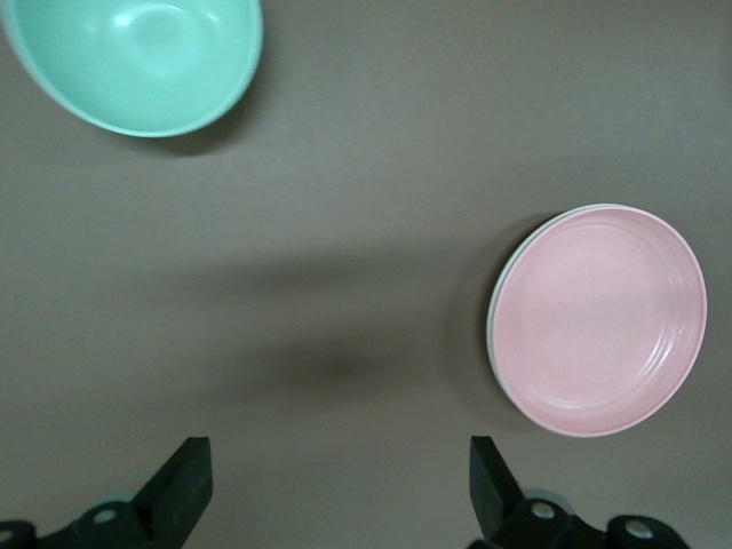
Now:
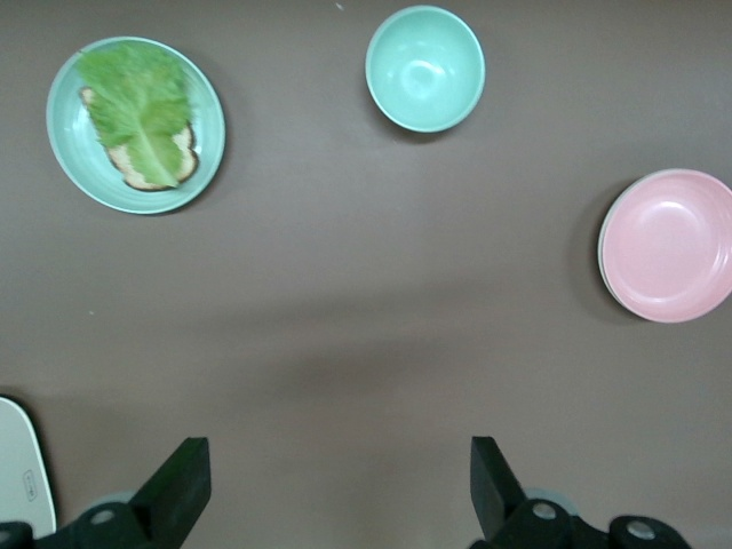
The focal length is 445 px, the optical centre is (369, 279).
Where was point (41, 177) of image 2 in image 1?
out of view
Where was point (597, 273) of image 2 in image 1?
[487, 359]
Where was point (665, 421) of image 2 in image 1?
out of view
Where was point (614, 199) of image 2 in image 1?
[515, 246]
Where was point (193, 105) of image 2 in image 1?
out of view
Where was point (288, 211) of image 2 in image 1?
out of view
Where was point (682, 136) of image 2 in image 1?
[618, 151]
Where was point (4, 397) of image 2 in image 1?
out of view
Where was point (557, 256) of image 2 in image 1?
[425, 335]
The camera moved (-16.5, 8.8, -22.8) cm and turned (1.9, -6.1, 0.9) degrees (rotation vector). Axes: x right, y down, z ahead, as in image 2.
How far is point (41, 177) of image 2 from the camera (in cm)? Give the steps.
Same point in image 1: out of view, so can't triangulate
Estimated depth ≈ 54.2 cm
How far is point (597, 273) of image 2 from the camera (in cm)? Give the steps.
Same point in image 1: (487, 359)
Lens distortion: small
With the camera's turn undone = (487, 359) rotated by (-1.9, 6.1, -0.9) degrees = (542, 375)
Parallax in y = 375 - 273 = 102 px
Pixels from centre = 375 - 279 = 96 px
Depth = (focal length * move down - pixels from centre * move ahead) / parallax = (445 * 8.8 - 96 * (-22.8)) / 102 = (3916 - (-2188.8)) / 102 = 6104.8 / 102 = 59.9 cm
